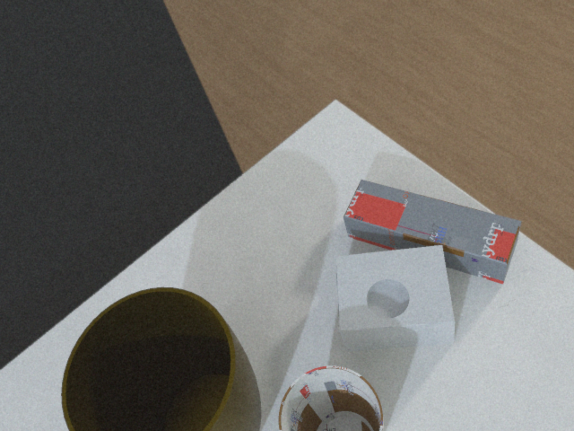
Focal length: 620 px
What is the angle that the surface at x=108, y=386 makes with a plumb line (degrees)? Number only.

4

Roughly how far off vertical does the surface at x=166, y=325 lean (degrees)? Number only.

4

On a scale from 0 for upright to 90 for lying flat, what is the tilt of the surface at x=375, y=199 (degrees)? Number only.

90

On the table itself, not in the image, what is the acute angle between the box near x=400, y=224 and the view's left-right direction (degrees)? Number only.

25

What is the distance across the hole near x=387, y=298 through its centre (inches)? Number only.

0.9

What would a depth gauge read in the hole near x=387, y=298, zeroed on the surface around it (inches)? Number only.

0.3

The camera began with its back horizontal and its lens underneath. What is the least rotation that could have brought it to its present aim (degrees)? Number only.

34

